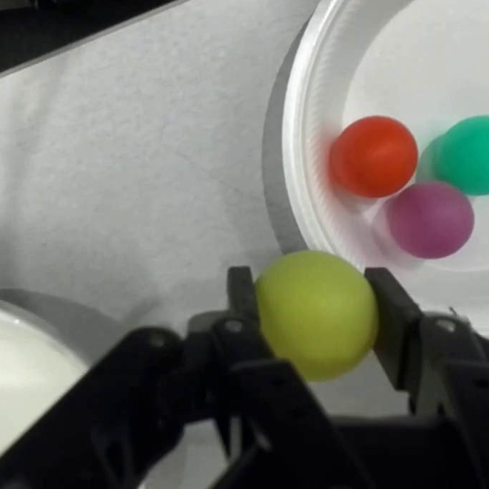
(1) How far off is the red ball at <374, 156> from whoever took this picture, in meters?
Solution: 0.238 meters
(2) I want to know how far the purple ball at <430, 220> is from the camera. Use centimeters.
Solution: 24.3 centimeters
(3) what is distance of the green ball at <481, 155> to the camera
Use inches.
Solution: 9.7 inches
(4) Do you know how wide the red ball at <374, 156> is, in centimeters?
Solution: 4.4 centimeters
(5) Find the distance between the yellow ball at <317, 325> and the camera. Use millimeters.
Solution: 147 millimeters
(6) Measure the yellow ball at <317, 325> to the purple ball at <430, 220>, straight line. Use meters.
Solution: 0.124 meters
